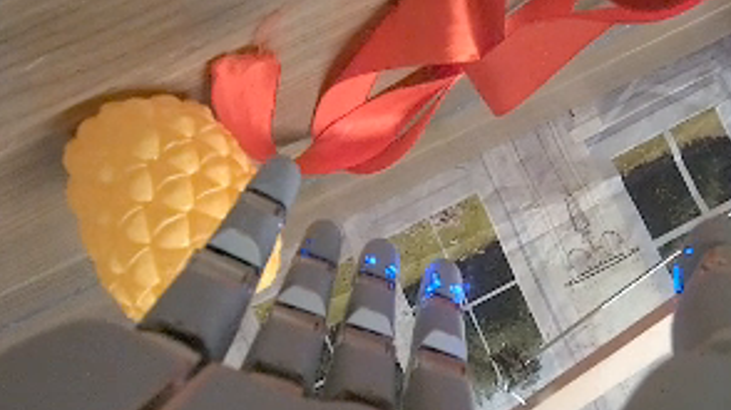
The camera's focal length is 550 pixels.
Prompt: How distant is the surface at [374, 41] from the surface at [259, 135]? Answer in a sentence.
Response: My estimate is 3.4 inches.

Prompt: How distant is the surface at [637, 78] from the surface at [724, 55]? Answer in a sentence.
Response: My estimate is 5.3 inches.

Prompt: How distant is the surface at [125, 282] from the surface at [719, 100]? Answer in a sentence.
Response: My estimate is 32.3 inches.

